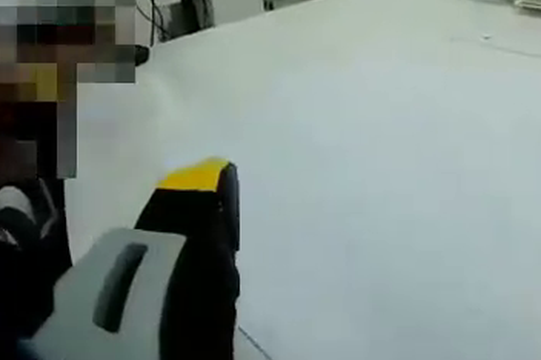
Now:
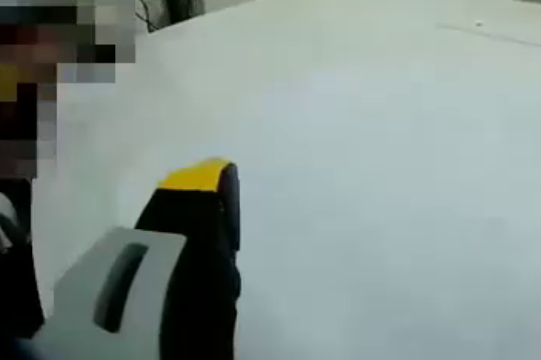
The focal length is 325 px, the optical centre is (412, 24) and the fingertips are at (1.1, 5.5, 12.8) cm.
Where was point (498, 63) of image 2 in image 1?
[505, 73]
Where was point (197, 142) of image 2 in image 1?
[208, 144]
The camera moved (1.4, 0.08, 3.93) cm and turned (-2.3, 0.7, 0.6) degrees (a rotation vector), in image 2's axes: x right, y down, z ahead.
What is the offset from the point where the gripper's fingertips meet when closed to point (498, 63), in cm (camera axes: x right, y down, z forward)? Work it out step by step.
Match in image 1: (505, 73)
Lens distortion: small
Without the rotation = (505, 73) rotated by (2.3, -0.7, -0.6) degrees = (501, 59)
Parallax in y = 59 - 63 = -4 px, too small to triangulate
Estimated depth ≈ 35.7 cm
Right of the camera ≈ 9.8 cm
Down from the camera ≈ 4.4 cm
Offset = (right, down, depth) - fingertips = (9.8, 4.4, 35.7) - (1.1, 5.5, 12.8) = (8.7, -1.1, 22.9) cm
Would the fingertips close on that exact spot? no
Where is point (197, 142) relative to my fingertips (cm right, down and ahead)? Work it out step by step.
Match in image 1: (208, 144)
Lens distortion: too large to triangulate
Estimated depth ≈ 22.2 cm
Right of the camera ≈ -18.6 cm
Down from the camera ≈ 10.2 cm
Offset = (right, down, depth) - fingertips = (-18.6, 10.2, 22.2) - (1.1, 5.5, 12.8) = (-19.7, 4.7, 9.4) cm
Would the fingertips close on that exact spot? no
